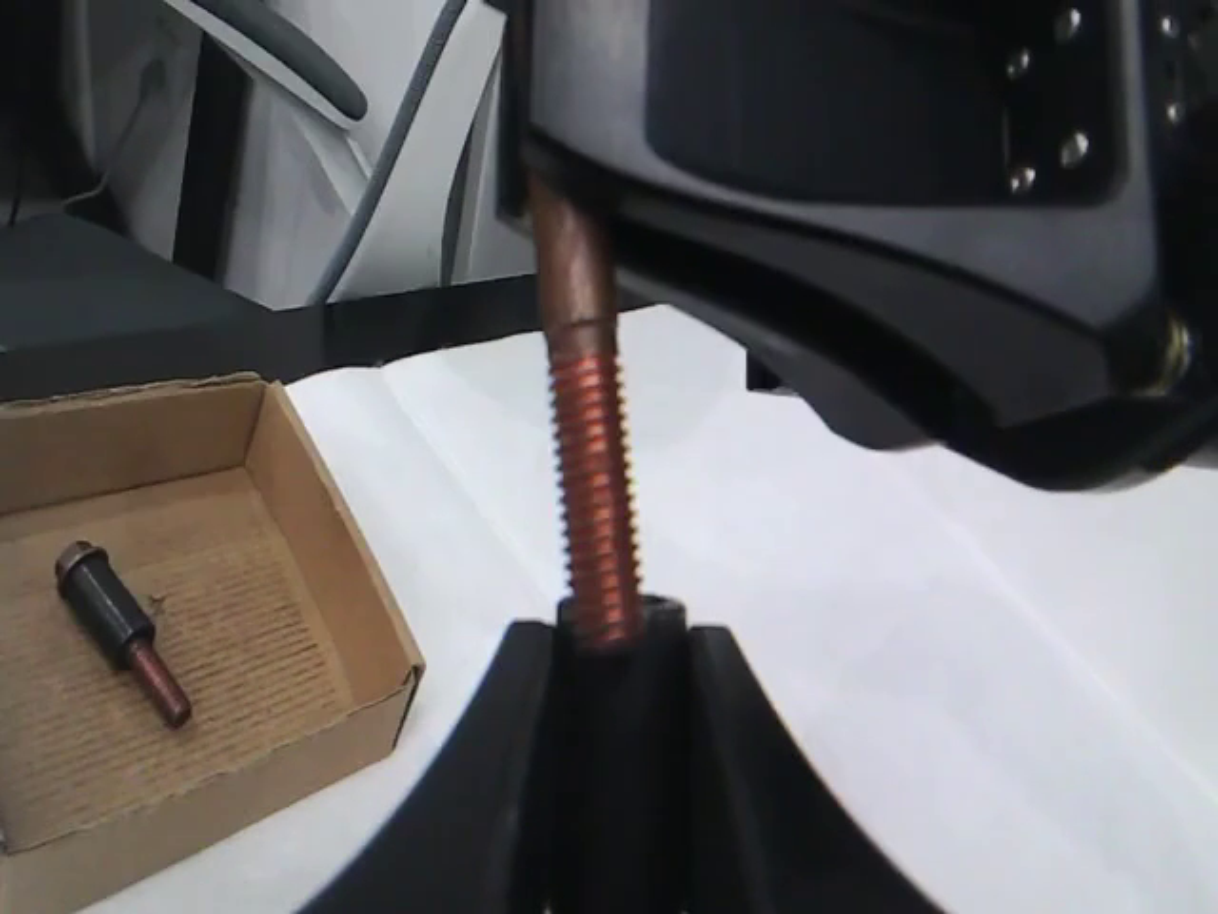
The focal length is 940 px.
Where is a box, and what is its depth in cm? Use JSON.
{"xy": [288, 553], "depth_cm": 41.3}
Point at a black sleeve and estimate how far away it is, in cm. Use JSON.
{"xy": [621, 762], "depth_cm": 9.9}
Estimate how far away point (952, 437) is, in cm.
13.4
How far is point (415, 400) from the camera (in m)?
0.531
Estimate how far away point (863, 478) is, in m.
0.634
